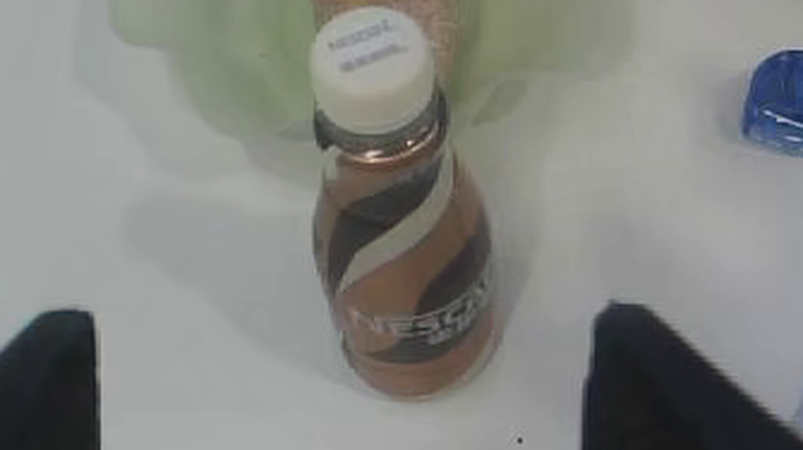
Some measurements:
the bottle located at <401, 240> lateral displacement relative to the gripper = 2 cm to the right
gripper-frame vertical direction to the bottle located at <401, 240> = down
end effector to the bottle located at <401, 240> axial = 20 cm
